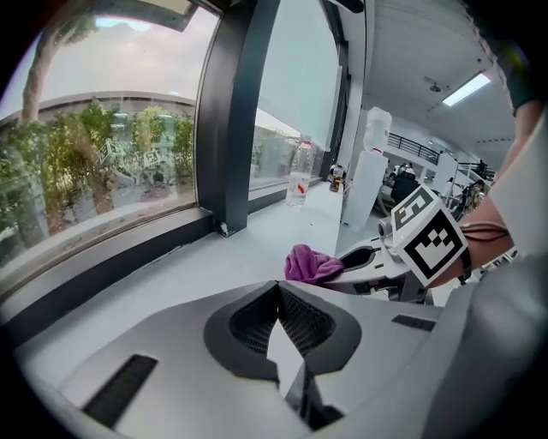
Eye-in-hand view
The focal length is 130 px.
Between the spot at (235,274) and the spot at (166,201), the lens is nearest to the spot at (235,274).
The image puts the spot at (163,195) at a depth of 257 mm.
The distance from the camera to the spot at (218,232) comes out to 319 mm.
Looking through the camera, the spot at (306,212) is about 559 mm away.
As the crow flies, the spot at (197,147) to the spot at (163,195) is 143 mm.
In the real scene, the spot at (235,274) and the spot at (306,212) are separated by 416 mm, point to point.
